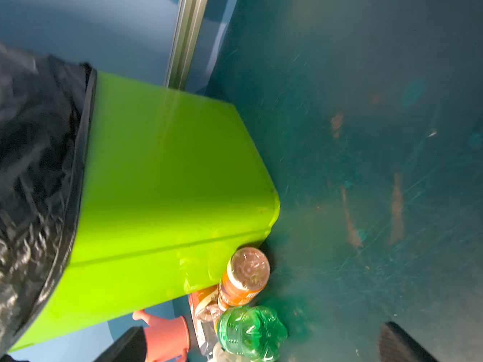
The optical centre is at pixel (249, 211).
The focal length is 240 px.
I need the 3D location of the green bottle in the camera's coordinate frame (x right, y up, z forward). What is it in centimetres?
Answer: (0.0, -15.6, 30.3)
